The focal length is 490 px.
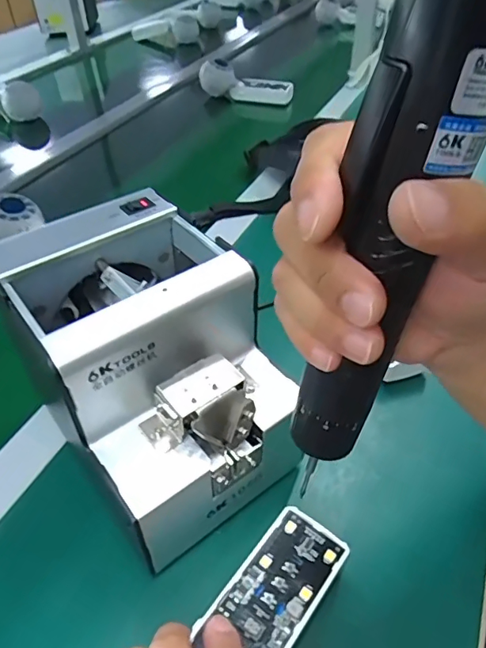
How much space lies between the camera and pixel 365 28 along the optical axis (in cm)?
91.7

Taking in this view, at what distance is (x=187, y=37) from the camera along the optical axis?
1.10m

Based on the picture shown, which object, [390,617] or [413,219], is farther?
[390,617]

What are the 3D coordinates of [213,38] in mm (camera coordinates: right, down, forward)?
(-73, -705, 1199)

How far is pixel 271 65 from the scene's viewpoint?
138.3 centimetres

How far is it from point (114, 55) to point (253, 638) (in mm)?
1275

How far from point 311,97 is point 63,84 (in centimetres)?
69.8

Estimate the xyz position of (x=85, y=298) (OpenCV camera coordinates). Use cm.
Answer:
(-11.0, -1.8, 33.7)

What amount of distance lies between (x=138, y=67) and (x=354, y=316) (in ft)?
4.02

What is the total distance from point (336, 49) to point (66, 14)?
653 mm

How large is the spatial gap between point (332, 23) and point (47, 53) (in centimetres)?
68.1

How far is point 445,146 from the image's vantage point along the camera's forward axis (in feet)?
0.47

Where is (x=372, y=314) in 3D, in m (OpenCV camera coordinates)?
(0.044, -0.003, 0.166)

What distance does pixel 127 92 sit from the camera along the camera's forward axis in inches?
49.46

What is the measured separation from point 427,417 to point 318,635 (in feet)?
0.56

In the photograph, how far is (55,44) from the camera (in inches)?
44.70

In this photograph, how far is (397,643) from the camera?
26.8 centimetres

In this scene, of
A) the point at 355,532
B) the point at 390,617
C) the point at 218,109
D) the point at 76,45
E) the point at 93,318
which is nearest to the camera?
the point at 93,318

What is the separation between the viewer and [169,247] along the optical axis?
0.34 m

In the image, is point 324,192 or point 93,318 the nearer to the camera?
point 324,192

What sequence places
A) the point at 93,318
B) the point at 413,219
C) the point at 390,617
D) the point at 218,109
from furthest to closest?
the point at 218,109
the point at 390,617
the point at 93,318
the point at 413,219

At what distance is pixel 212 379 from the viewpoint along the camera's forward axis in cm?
27.6

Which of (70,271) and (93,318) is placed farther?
(70,271)
